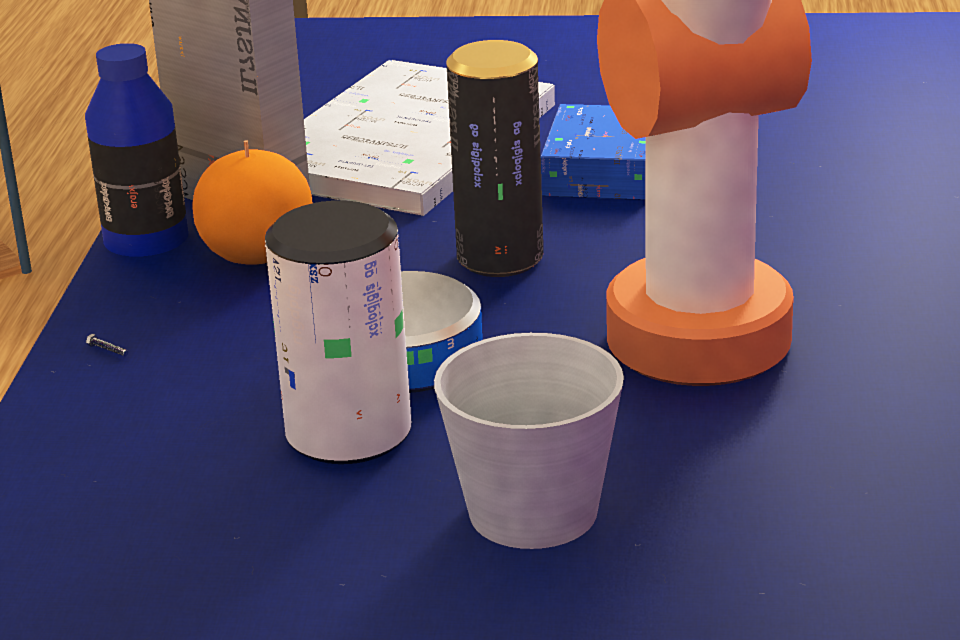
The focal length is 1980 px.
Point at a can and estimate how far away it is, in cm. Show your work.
Location: (496, 157)
Opposite edges: (491, 40), (500, 276)
Apparent size = sqrt((500 - 491)^2 + (276 - 40)^2) = 236 px
Real size: about 14.0 cm
Distance from the camera = focal length * real size / apparent size = 1980 * 14.0 / 236 = 117.5 cm
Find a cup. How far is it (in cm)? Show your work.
Location: (530, 463)
Opposite edges: (496, 542), (538, 333)
Apparent size = sqrt((538 - 496)^2 + (542 - 333)^2) = 213 px
Real size: about 10.5 cm
Distance from the camera = focal length * real size / apparent size = 1980 * 10.5 / 213 = 97.6 cm
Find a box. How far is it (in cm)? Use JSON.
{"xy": [592, 156], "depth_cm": 127.1}
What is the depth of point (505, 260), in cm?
118.1
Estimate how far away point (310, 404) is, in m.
1.00
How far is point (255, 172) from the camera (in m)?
1.18
